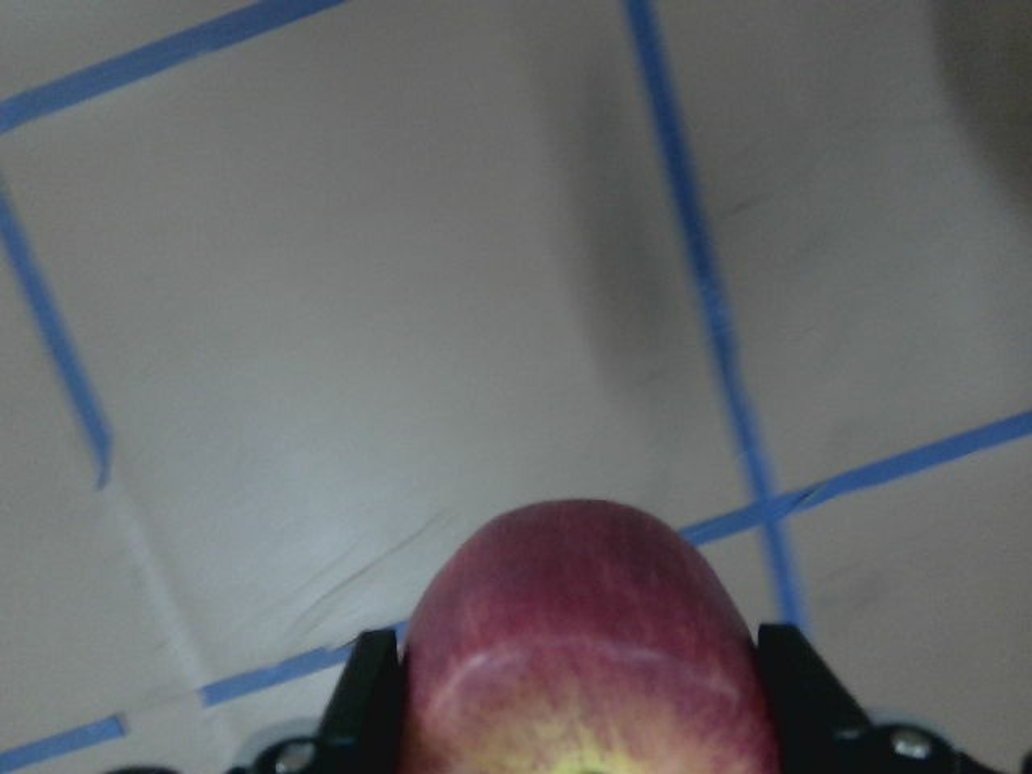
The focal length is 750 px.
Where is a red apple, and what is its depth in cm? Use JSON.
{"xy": [578, 644], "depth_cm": 12.5}
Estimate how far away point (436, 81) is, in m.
0.269
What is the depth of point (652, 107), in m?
0.273
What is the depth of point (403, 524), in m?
0.305
